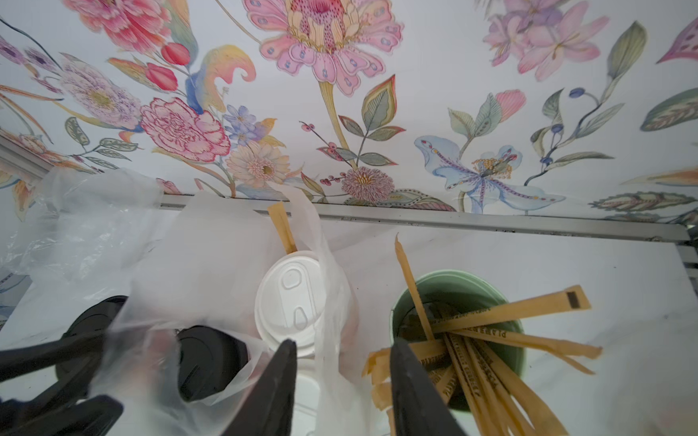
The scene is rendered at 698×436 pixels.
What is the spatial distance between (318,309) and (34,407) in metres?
0.159

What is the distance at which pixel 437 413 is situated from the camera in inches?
2.60

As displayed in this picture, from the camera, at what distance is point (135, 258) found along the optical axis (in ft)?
1.723

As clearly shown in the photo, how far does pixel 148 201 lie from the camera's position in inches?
21.71

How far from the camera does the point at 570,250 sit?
1.264 feet

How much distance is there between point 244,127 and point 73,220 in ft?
1.643

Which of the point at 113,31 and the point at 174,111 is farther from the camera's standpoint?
the point at 174,111

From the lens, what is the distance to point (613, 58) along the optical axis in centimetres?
23.4

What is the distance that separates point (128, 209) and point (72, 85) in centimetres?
28.5

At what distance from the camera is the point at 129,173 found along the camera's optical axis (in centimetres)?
54.5

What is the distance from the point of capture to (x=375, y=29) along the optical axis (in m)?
0.246

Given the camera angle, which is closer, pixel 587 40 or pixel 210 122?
pixel 587 40

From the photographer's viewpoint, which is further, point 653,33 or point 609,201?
point 609,201

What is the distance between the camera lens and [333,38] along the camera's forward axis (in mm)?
260

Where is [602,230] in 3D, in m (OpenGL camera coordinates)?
(0.369, -0.016, -0.403)

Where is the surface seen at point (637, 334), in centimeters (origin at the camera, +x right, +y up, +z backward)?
(33.9, -12.8, -33.4)

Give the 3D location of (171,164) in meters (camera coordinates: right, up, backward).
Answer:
(-0.346, 0.097, -0.506)

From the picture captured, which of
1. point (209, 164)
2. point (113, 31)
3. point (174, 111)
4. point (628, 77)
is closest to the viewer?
point (628, 77)

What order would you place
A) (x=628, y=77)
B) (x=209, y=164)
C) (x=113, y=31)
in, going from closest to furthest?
(x=628, y=77) < (x=113, y=31) < (x=209, y=164)

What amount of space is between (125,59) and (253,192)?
27.2 cm

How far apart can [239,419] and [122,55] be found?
42.6 centimetres

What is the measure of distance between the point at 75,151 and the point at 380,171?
63.0cm

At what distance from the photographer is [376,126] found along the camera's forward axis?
35.0 cm
